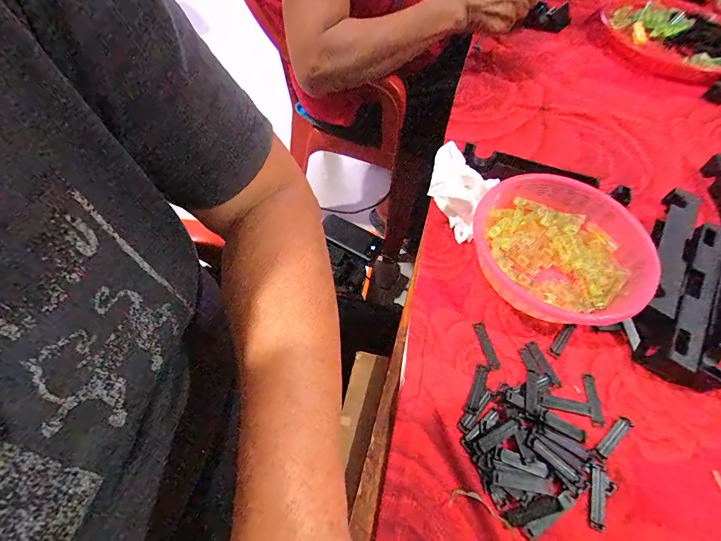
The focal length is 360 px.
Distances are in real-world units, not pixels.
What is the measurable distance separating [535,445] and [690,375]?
0.160 metres

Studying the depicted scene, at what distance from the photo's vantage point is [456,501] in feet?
0.885

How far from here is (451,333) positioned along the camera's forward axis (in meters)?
0.340

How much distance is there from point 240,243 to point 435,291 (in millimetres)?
206

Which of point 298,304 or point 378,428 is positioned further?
point 378,428

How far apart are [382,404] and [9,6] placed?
31.4 centimetres

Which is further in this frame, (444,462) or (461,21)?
(461,21)

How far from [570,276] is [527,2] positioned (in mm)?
378

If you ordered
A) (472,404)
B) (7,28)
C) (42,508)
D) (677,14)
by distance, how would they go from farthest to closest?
1. (677,14)
2. (472,404)
3. (42,508)
4. (7,28)

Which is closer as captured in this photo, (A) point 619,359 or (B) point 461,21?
(A) point 619,359

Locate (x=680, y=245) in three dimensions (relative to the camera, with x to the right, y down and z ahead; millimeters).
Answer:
(343, -27, 383)

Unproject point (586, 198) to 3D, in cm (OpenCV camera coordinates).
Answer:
(24.4, -7.8, 38.5)

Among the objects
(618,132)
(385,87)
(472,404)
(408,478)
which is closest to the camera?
(408,478)

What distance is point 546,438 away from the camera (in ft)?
0.955

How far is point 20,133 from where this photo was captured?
0.148m

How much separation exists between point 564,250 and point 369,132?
1.382 feet

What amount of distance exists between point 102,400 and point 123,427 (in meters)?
0.024

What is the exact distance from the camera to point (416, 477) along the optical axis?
277mm

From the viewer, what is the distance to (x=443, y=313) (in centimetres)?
34.9

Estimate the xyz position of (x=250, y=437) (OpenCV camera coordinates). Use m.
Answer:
(-0.054, 0.083, 0.177)

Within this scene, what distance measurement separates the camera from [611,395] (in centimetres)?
31.8

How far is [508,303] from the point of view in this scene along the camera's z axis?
13.96 inches

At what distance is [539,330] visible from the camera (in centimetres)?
34.6
